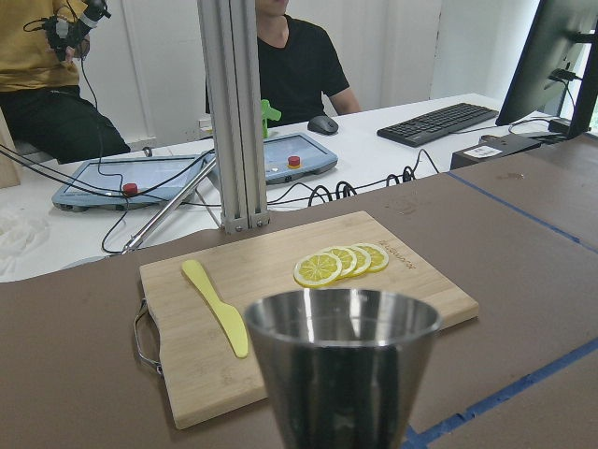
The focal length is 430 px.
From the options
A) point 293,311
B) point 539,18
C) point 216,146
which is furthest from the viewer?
point 539,18

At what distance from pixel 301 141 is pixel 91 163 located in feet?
1.750

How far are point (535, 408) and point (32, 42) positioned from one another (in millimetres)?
1545

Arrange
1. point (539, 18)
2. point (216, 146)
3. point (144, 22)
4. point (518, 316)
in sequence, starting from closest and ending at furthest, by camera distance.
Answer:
point (518, 316), point (216, 146), point (539, 18), point (144, 22)

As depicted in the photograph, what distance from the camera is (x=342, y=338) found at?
5.25 inches

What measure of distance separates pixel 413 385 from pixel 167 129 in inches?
99.48

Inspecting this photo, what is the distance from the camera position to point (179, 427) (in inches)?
14.28

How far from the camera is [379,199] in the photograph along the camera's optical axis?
72.2 cm

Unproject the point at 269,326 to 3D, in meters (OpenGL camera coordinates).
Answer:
(-0.008, -0.028, -0.123)

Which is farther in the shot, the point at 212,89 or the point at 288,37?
the point at 288,37

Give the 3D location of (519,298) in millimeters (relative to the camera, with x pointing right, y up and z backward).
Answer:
(254, -83, -503)

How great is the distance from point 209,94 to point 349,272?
27.5 centimetres

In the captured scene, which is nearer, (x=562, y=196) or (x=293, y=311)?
(x=293, y=311)

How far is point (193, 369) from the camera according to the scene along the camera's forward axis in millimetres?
399

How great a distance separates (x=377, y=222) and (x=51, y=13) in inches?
50.28

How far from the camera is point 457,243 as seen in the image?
60.6 centimetres

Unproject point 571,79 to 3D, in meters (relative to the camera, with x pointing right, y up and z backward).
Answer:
(0.661, 0.359, -1.051)

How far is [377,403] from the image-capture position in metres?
0.096

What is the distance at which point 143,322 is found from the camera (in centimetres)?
47.5

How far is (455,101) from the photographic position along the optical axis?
5.120 ft

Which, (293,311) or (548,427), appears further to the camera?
(548,427)

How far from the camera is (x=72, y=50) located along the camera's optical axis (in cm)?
123.3

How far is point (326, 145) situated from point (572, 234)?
720 millimetres
